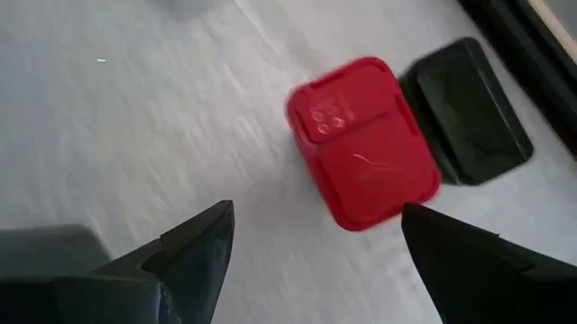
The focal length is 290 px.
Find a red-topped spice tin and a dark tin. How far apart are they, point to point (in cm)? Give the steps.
Red-topped spice tin: at (366, 143), depth ~ 11.8 cm
Dark tin: at (464, 107), depth ~ 11.5 cm
Difference across the image ~ 4.1 cm
Depth difference = 11.8 - 11.5 = 0.3 cm
Straight-line distance = sqrt(difference across the image**2 + depth difference**2) = sqrt(4.1**2 + 0.3**2) = 4.1 cm
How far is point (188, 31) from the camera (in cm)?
21.3
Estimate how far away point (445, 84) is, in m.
0.116
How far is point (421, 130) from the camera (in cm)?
11.9
